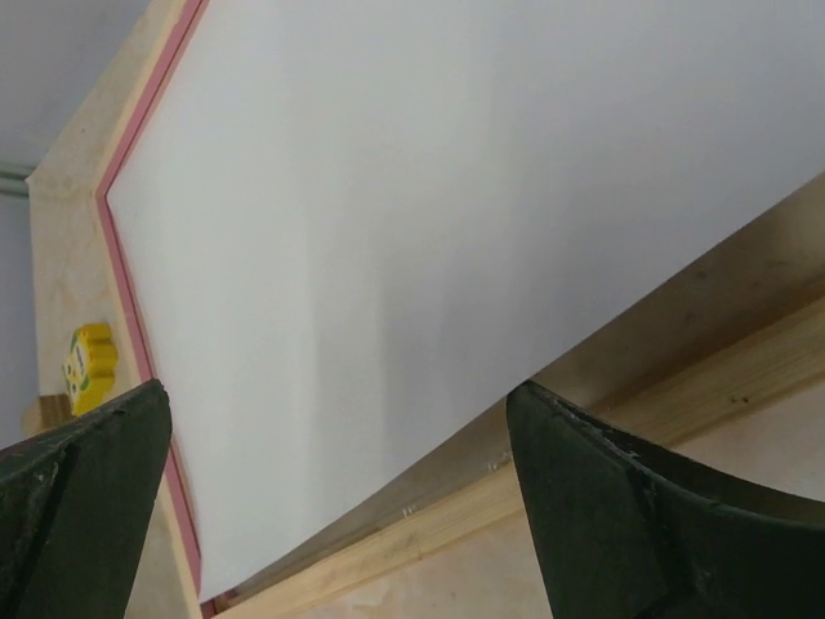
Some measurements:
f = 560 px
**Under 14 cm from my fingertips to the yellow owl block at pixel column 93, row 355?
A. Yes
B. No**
B. No

